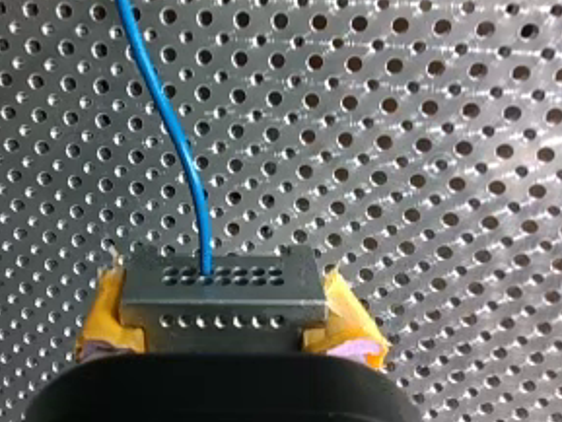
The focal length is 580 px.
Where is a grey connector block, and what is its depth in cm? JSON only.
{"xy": [242, 310], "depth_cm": 12.6}
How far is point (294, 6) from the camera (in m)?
0.301
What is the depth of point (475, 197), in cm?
31.5
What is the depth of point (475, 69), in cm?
29.9
